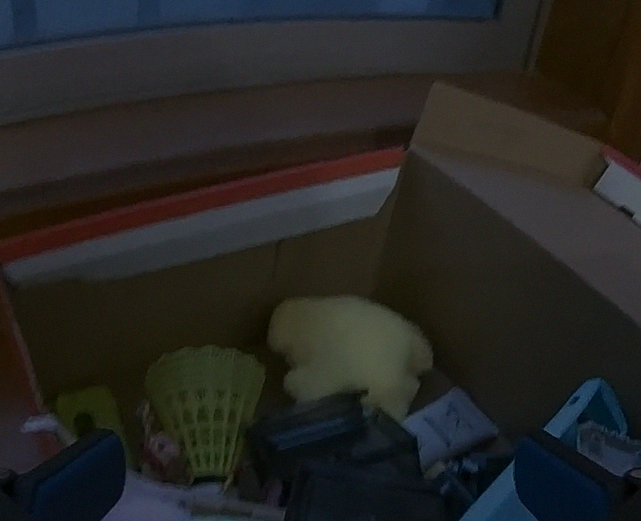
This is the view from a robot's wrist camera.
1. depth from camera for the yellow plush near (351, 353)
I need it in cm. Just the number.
33.3
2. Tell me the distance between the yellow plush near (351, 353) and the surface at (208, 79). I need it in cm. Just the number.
24.7
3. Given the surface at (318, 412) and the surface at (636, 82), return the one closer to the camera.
surface at (318, 412)
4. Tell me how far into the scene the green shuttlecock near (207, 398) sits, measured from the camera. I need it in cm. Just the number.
29.8
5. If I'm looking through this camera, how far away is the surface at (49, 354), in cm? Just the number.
30.3
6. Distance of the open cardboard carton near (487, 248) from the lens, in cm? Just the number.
33.7
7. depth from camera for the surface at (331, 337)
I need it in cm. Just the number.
34.1
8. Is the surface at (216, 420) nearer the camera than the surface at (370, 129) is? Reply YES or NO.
YES
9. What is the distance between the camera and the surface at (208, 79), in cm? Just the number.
46.1
